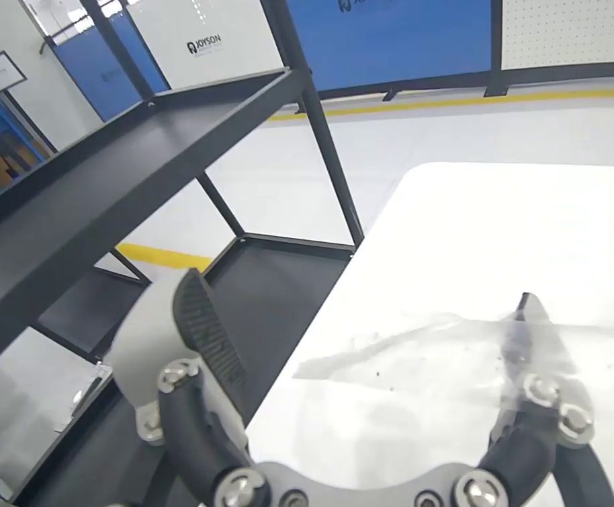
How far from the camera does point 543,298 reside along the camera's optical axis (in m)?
0.207

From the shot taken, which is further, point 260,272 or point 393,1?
point 393,1

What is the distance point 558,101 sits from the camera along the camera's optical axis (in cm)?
161.5

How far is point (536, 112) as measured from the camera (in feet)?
5.258

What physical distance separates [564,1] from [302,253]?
2.004m

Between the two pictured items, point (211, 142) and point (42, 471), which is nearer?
point (211, 142)

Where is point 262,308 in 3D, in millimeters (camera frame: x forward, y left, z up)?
(673, 90, -114)

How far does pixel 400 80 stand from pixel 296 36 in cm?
206.2

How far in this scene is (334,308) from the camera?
27.2 centimetres

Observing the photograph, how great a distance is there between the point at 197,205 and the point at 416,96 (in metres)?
1.653

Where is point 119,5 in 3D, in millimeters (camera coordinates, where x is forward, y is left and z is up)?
(2642, 1406, 1851)

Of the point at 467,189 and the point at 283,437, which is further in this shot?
the point at 467,189

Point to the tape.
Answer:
(596, 335)

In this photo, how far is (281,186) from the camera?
1871 millimetres

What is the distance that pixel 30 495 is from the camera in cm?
56.3

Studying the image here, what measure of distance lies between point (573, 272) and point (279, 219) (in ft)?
4.807

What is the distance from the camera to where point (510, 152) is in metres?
1.434

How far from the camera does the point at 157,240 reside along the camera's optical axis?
1.784 metres
